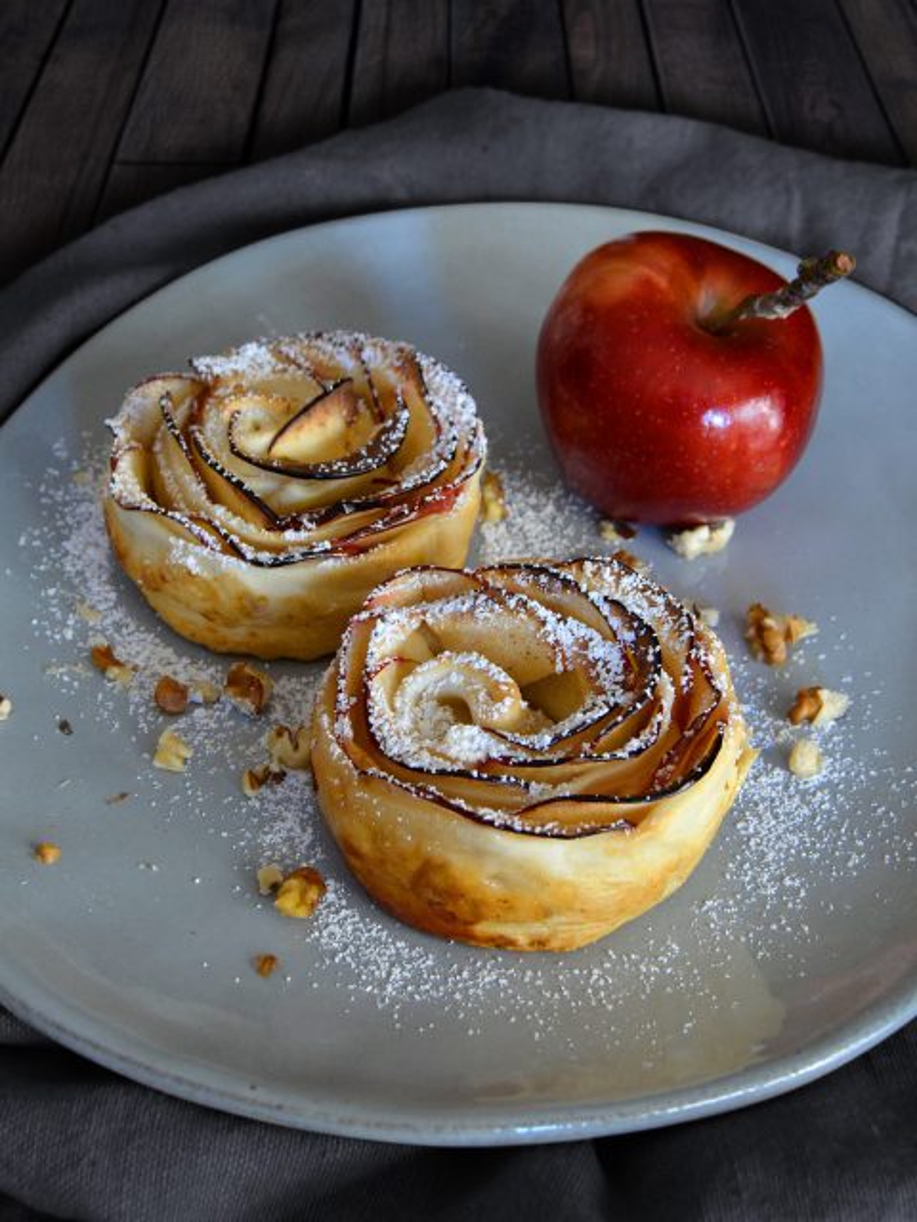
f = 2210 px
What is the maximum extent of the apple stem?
roughly 1.4 in

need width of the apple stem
roughly 0.2 in

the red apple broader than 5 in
no

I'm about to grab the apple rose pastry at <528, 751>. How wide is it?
roughly 3.4 in

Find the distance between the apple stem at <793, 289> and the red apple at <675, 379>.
roughly 1.4 in

